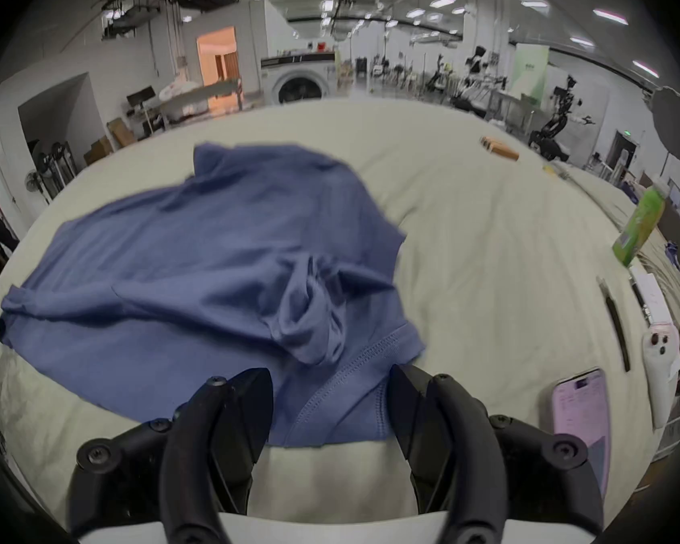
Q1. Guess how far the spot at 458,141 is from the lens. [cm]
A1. Approximately 40.2 centimeters.

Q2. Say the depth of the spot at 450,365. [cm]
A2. Approximately 12.5 centimeters.

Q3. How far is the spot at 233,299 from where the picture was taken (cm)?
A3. Approximately 18.9 centimeters.

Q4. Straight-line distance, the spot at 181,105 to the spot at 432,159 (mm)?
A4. Approximately 2160 millimeters.

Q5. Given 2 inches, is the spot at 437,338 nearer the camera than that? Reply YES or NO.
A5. NO.

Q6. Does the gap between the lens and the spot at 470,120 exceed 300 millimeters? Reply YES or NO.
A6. YES.

